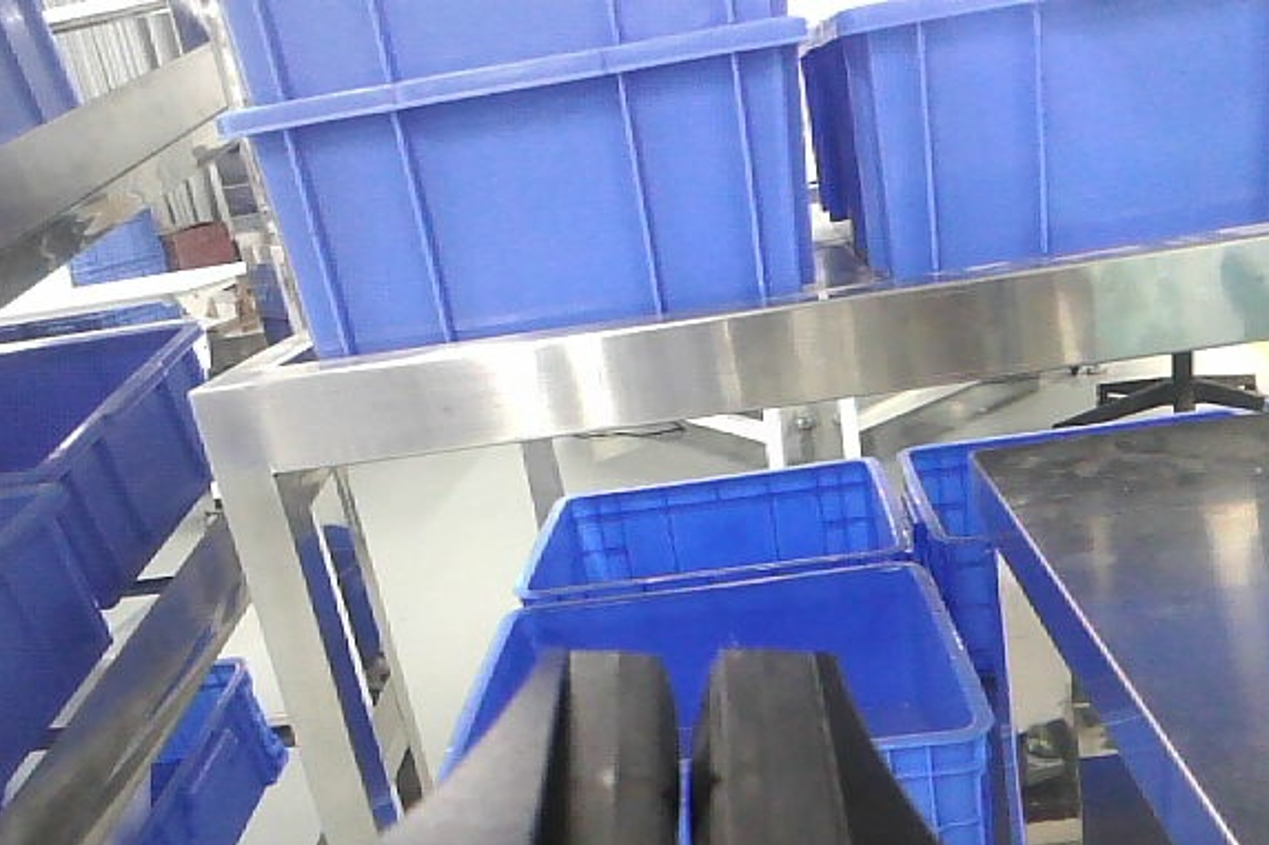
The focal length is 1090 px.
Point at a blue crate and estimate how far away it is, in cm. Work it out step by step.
Pixel: (544, 194)
Edges: (287, 242), (801, 155)
Size in pixels = sqrt((801 - 287)^2 + (242 - 155)^2) = 521 px
Actual size: about 31.5 cm
Depth = focal length * actual size / size in pixels = 1090 * 31.5 / 521 = 65.9 cm
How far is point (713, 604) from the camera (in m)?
1.11
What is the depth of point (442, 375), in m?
0.64
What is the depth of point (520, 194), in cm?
65.4
